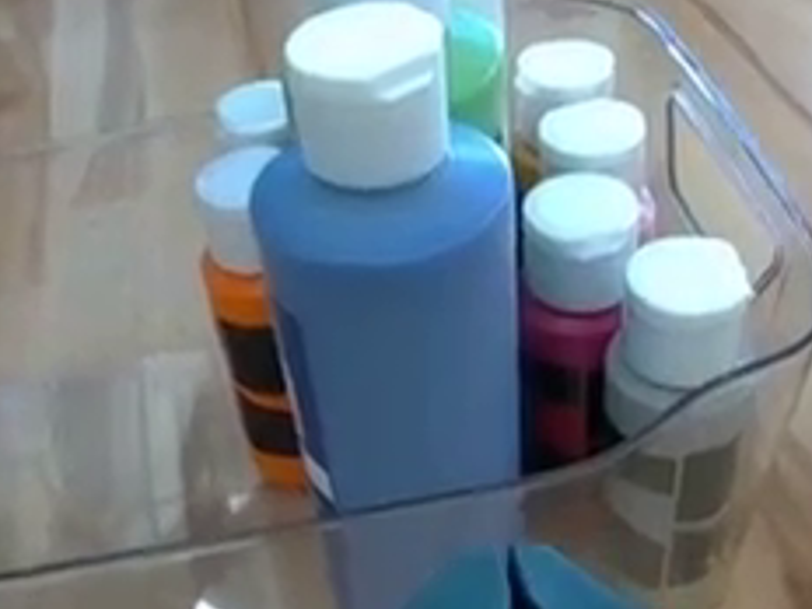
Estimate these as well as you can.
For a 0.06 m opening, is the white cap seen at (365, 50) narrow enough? yes
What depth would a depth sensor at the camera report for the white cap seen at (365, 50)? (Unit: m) 0.191 m
